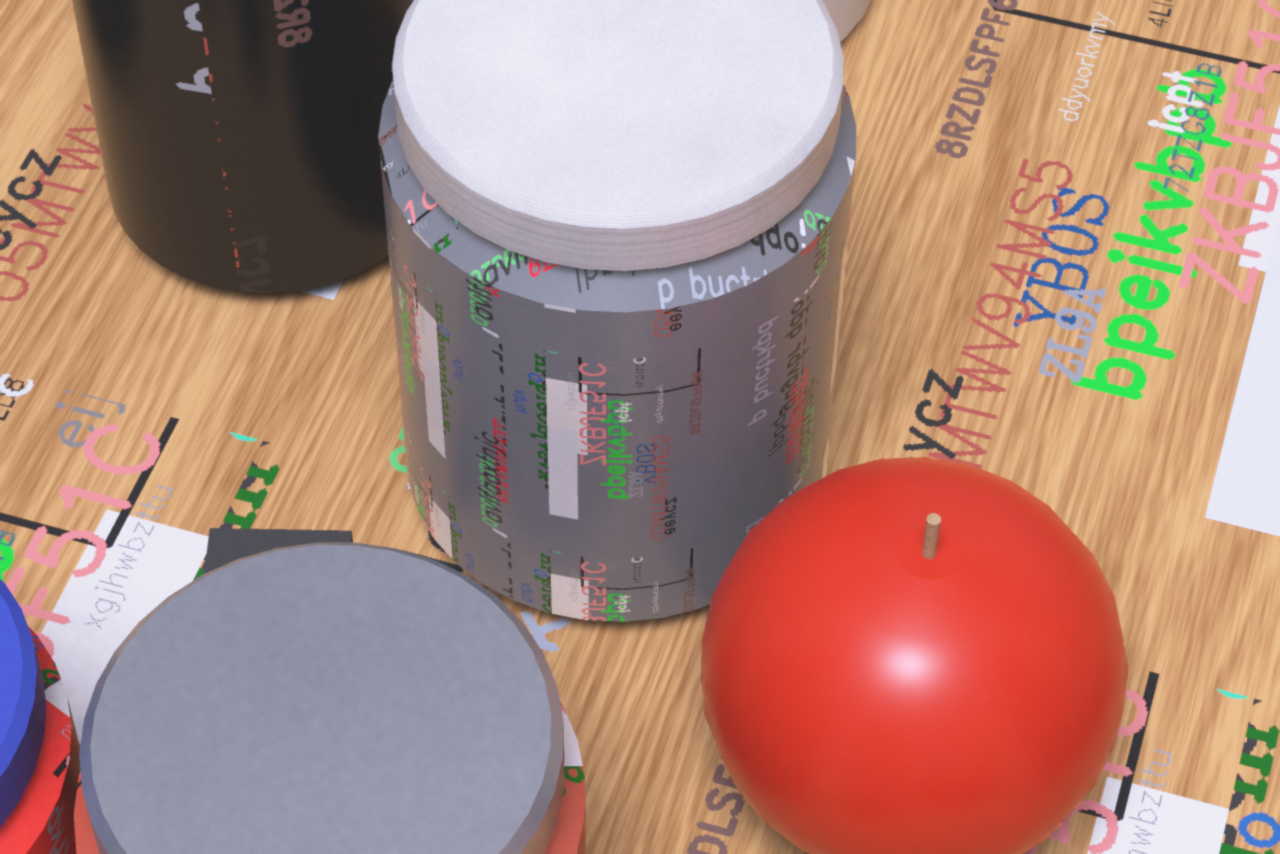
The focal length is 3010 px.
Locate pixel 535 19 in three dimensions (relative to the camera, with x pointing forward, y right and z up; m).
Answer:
(0.547, -0.019, 0.074)

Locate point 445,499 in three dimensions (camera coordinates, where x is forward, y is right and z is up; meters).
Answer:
(0.599, -0.039, -0.014)

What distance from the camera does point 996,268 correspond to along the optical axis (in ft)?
2.206

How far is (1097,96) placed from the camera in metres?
0.706

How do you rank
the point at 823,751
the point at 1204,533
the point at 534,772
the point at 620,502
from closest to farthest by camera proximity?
the point at 534,772 → the point at 823,751 → the point at 620,502 → the point at 1204,533

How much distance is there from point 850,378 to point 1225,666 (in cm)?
10.4

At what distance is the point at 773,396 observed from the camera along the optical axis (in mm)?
566

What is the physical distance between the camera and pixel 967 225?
68.0 centimetres

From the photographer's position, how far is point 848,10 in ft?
2.314

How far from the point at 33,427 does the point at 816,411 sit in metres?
0.172

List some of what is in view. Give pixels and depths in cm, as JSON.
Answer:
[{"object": "jar", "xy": [614, 284], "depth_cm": 52.9}]

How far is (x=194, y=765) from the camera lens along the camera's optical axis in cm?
47.5

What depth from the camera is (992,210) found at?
2.242 feet

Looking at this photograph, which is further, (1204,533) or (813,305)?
(1204,533)

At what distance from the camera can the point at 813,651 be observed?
0.529m

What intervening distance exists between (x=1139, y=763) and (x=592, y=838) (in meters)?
0.109

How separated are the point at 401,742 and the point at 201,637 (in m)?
0.039

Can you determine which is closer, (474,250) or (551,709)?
(551,709)
